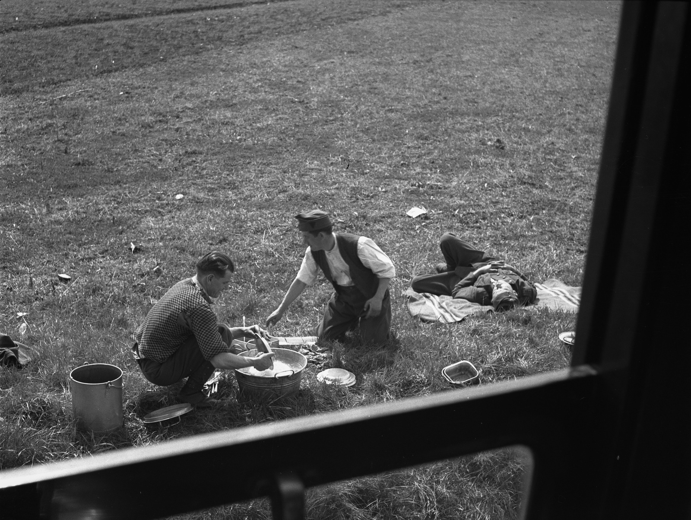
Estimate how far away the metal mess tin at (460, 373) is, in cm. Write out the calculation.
Edges: (441, 373), (479, 373)
Physical size: about 27.5 cm
Size in the image = 479 - 441 = 38 px
Focal length: about 680 px
Distance from the camera = focal length * physical size / size in the image = 680 * 27.5 / 38 = 492.1 cm
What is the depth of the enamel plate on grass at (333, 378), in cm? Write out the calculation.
Edges: (316, 374), (355, 380)
Physical size: about 29.0 cm
Size in the image = sqrt((355 - 316)^2 + (380 - 374)^2) = 39 px
Distance from the camera = focal length * physical size / size in the image = 680 * 29.0 / 39 = 505.6 cm
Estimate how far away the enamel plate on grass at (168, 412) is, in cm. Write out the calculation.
Edges: (143, 419), (192, 406)
Physical size: about 32.2 cm
Size in the image = sqrt((192 - 143)^2 + (419 - 406)^2) = 51 px
Distance from the camera = focal length * physical size / size in the image = 680 * 32.2 / 51 = 429.3 cm
